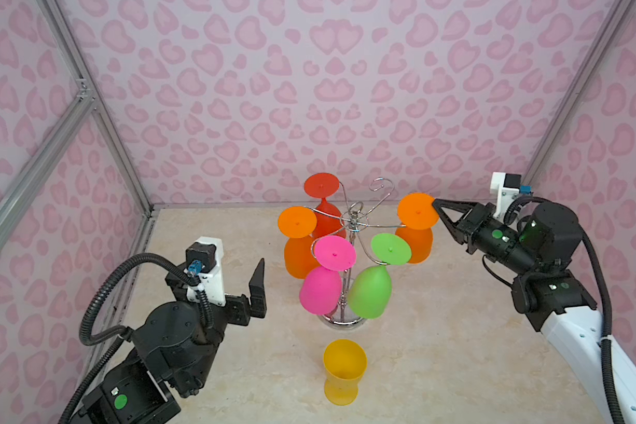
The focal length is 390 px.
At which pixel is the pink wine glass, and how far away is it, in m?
(320, 291), 0.767 m
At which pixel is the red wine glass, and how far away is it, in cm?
(322, 186), 81.5 cm
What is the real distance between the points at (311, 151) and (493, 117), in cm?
49.8
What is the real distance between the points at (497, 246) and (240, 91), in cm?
70.8
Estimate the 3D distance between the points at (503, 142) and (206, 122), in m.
0.829
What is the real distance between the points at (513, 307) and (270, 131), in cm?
75.6
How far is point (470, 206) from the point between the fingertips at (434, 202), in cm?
6.7
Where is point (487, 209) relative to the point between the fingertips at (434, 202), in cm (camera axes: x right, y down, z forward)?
5.6, 1.9, -8.9
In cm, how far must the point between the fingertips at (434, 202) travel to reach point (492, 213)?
10.9
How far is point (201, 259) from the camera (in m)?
0.473
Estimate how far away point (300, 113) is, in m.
1.032
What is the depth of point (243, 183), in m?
1.205
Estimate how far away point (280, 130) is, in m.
1.067
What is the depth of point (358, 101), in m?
1.006
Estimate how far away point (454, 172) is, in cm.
117.9
